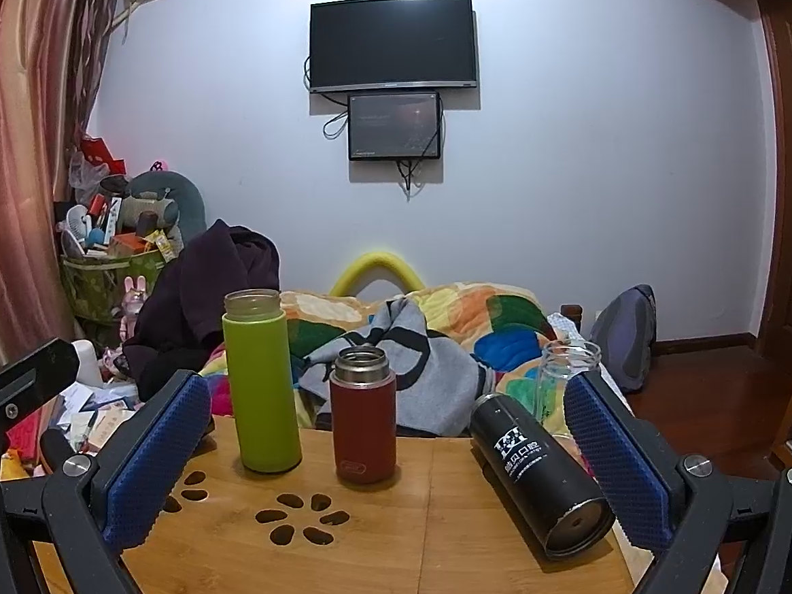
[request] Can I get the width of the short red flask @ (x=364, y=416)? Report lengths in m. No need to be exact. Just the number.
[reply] 0.06
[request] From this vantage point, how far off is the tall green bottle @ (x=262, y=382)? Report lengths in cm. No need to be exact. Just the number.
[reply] 37
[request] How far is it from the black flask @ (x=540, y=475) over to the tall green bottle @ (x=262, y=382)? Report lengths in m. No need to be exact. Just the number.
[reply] 0.26
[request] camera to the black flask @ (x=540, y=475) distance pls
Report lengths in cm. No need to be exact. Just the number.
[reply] 28
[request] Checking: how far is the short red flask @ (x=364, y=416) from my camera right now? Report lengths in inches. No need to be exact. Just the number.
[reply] 14
